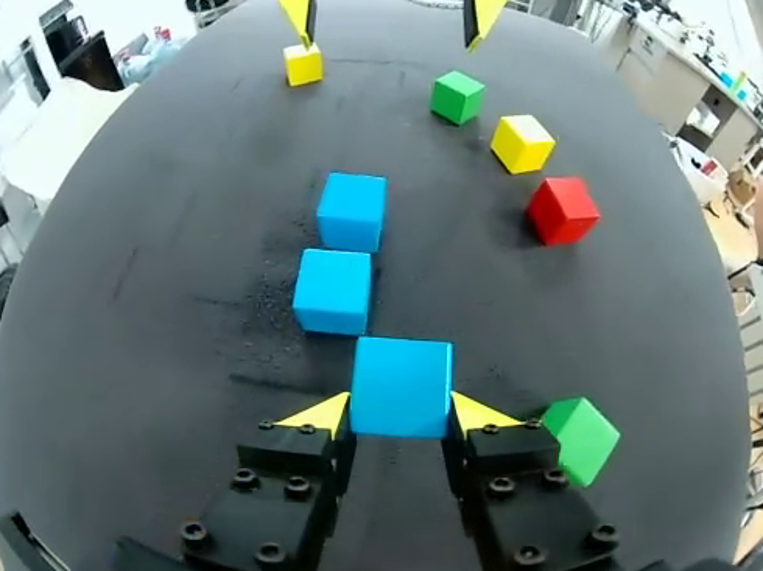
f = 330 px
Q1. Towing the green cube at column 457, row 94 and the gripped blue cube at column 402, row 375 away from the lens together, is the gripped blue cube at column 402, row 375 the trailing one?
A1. yes

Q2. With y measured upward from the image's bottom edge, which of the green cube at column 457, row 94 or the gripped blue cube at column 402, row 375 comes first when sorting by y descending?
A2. the green cube

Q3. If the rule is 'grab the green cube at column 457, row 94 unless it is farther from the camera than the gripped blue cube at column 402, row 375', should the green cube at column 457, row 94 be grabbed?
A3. no

